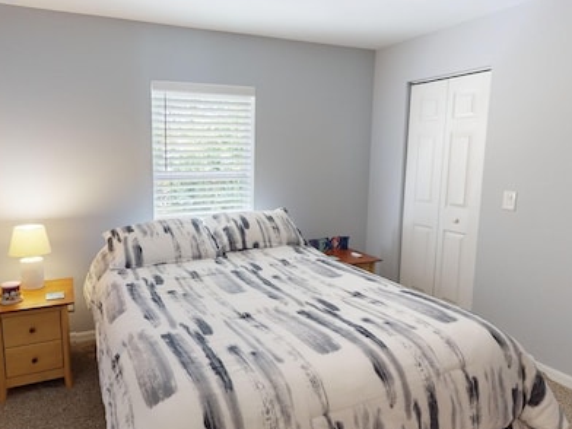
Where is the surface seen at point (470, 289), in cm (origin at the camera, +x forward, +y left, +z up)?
(328, -133, -55)

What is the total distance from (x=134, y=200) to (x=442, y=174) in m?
2.42

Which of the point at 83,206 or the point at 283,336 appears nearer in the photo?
the point at 283,336

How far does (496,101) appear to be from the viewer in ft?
9.78

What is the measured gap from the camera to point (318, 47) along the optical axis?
353cm

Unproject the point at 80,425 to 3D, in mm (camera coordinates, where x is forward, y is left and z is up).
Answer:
(1904, 1043, -1072)

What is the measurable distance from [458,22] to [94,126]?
2.75 m

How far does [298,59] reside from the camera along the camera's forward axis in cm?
344

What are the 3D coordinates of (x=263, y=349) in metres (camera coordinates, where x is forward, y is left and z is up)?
(1.48, 0.09, -0.49)

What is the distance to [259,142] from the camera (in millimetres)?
3336

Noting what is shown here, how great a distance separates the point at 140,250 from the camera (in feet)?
7.92

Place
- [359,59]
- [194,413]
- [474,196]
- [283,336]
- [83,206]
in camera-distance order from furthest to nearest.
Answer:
[359,59] → [474,196] → [83,206] → [283,336] → [194,413]

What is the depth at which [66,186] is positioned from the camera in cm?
257

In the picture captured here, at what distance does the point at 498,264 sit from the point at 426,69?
159 centimetres

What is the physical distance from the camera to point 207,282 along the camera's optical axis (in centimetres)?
221

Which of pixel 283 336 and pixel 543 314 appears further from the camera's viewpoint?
pixel 543 314

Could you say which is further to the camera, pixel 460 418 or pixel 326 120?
pixel 326 120

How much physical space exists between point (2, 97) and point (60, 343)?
5.34ft

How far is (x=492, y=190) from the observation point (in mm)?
3059

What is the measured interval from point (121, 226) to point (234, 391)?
1.84 m

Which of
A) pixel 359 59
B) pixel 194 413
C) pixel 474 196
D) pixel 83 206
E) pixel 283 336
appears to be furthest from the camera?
pixel 359 59

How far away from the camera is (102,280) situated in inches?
87.3

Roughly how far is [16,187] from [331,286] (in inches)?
84.1
